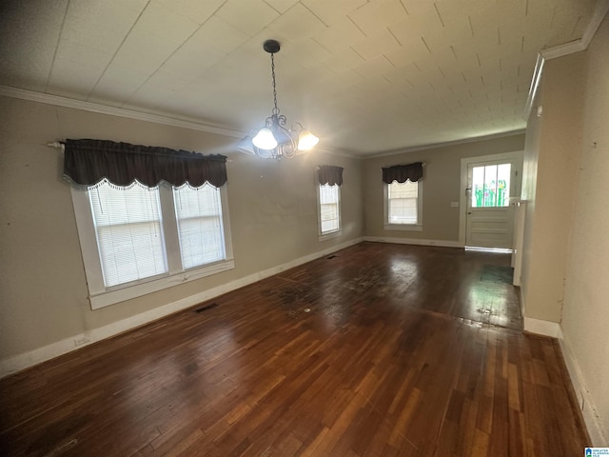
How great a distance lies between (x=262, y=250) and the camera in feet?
14.3

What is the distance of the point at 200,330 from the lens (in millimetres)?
2699

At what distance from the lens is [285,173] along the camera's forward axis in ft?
15.7

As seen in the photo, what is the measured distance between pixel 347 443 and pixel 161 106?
3627mm

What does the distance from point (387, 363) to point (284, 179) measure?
3664mm

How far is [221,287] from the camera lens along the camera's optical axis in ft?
12.2

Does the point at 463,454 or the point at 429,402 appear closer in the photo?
the point at 463,454

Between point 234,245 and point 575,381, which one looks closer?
point 575,381

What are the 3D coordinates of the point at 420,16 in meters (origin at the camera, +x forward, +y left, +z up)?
(1.60, -0.78, 1.44)

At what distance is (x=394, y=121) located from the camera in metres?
3.86

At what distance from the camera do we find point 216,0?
1361 millimetres

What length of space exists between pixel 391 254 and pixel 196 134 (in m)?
4.69

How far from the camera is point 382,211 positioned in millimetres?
7027

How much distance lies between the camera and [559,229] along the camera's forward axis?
6.82ft

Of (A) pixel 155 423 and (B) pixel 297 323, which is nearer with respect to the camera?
(A) pixel 155 423

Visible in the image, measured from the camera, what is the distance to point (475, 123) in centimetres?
425

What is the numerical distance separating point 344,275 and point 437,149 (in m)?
4.25

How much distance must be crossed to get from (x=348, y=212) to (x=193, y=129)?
14.7ft

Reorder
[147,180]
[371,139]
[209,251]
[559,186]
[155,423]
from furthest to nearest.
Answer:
[371,139] → [209,251] → [147,180] → [559,186] → [155,423]

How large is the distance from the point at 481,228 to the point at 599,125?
15.7 ft

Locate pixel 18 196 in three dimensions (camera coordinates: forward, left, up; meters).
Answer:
(2.16, 2.63, 0.29)

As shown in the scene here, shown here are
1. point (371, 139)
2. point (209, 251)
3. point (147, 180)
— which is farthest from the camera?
point (371, 139)

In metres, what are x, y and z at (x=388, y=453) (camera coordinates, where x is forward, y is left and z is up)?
(1.29, -0.46, -1.23)
